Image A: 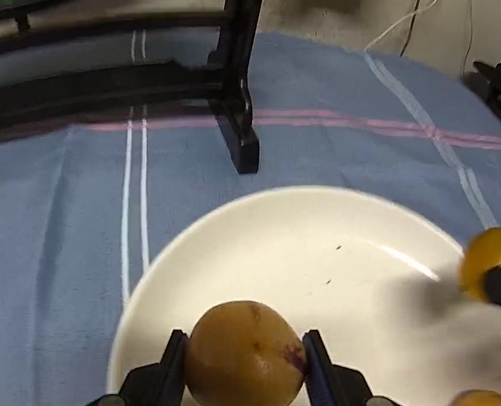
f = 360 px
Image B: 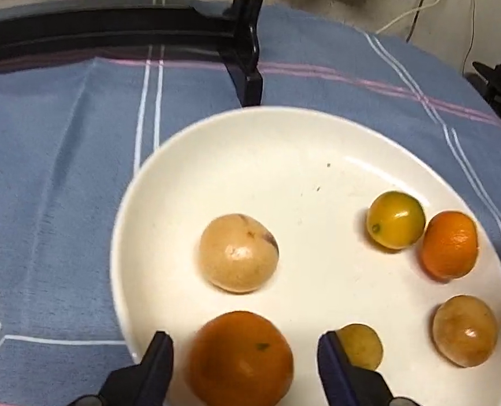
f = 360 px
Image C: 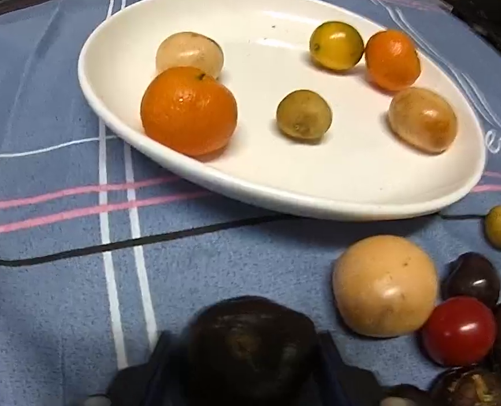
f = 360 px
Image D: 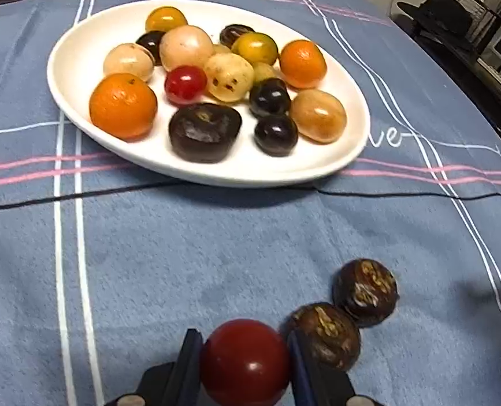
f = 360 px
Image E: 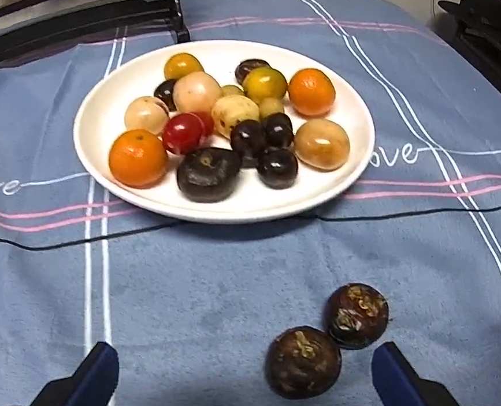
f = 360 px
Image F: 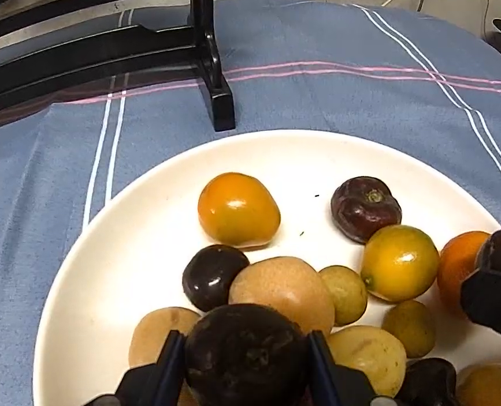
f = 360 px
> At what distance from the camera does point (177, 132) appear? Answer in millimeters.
approx. 267 millimeters
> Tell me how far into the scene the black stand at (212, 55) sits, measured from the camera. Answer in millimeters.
approx. 253 millimeters
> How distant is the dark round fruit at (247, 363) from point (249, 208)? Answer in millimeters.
approx. 86 millimeters
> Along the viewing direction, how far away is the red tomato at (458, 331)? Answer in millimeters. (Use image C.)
approx. 116 millimeters
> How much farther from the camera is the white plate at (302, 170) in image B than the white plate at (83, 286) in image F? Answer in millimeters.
109 millimeters
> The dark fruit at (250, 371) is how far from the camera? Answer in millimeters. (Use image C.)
approx. 97 millimeters
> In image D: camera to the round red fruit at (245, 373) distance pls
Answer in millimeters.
approx. 99 millimeters
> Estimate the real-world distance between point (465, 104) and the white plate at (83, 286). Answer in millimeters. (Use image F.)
approx. 343 millimeters
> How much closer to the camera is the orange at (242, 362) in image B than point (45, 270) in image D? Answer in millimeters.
40 millimeters
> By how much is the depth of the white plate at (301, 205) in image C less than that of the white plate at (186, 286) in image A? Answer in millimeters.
59 millimeters
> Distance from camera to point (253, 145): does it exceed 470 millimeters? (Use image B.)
nope
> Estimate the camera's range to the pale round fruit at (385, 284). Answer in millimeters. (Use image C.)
approx. 121 millimeters
